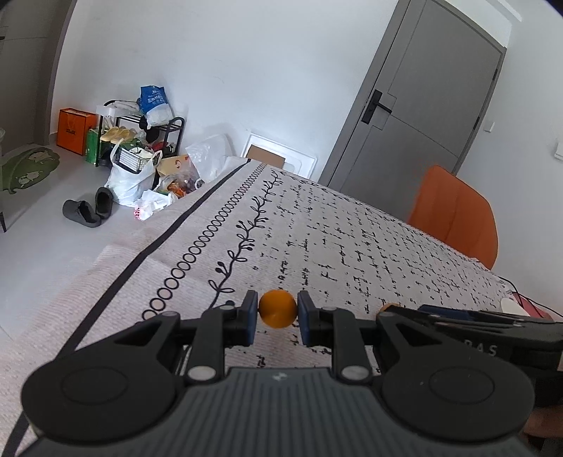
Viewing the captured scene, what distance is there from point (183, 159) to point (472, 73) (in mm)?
2079

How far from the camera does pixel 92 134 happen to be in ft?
4.87

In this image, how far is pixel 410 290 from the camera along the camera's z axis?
0.934 feet

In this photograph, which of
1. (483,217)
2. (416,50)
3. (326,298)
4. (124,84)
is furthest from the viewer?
(124,84)

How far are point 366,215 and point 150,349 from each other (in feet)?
1.44

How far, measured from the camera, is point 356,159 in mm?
1610

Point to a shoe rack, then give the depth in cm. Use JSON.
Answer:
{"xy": [141, 140], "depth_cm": 148.5}

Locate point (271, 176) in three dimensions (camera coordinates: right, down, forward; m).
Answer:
(-0.014, -0.099, 0.437)

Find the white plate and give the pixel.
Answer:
(512, 306)

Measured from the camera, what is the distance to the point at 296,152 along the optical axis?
164.2 centimetres

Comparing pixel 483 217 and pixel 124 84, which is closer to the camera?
pixel 483 217

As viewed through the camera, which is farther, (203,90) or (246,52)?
(203,90)

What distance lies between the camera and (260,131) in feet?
5.29

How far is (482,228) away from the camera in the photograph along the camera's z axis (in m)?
0.75

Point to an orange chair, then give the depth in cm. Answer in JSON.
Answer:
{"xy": [454, 214], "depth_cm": 76.6}

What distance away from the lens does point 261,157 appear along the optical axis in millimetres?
1637

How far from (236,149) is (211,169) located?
0.28 meters

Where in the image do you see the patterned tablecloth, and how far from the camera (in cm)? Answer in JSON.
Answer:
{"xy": [352, 238], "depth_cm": 34.6}

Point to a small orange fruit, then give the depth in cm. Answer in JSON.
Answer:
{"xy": [277, 309], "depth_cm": 13.2}

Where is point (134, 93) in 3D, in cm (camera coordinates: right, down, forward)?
(-108.4, -105.5, 152.7)

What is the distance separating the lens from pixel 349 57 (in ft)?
4.29

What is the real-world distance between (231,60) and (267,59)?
240 mm
